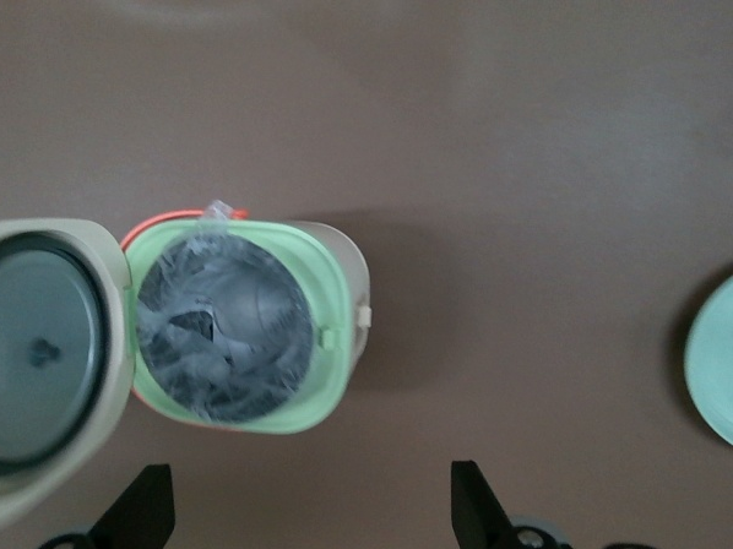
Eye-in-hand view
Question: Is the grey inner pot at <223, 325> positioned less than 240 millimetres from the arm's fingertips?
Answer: Yes.

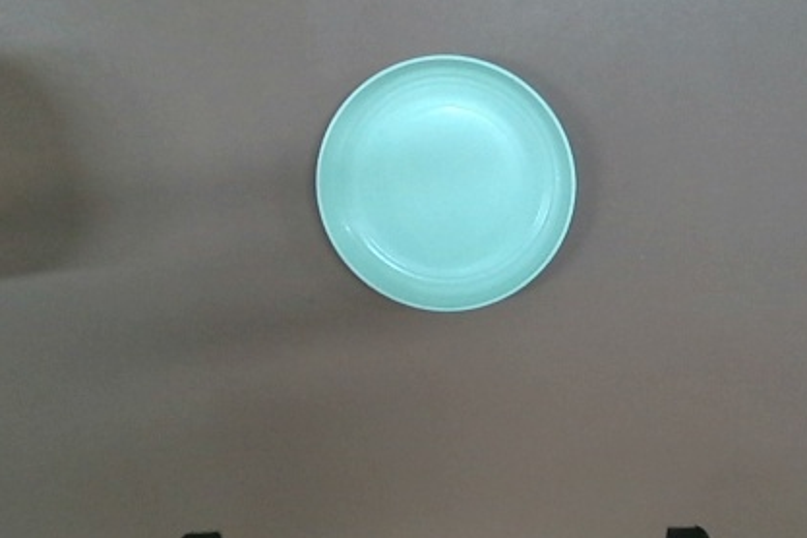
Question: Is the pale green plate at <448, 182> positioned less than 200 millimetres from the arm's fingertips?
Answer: No.

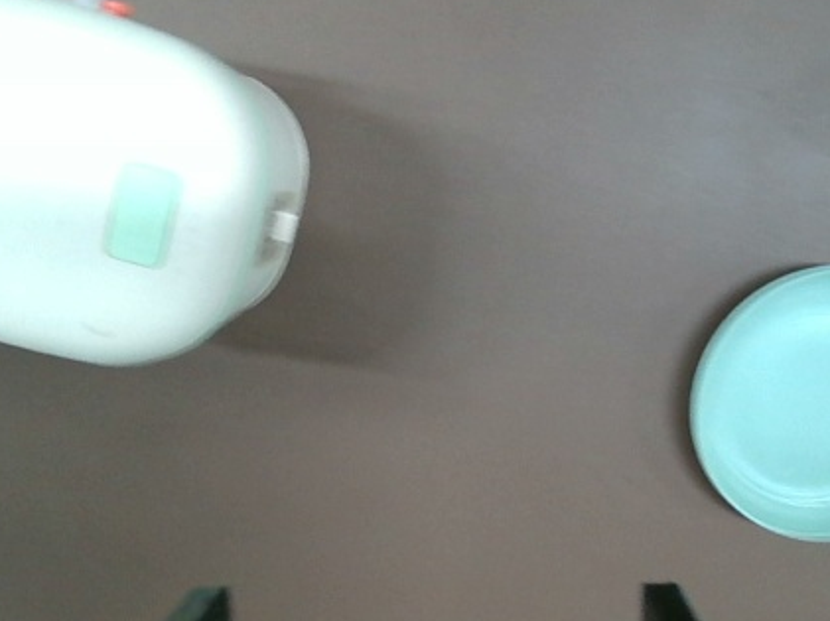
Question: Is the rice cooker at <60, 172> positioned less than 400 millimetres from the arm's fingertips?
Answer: Yes.

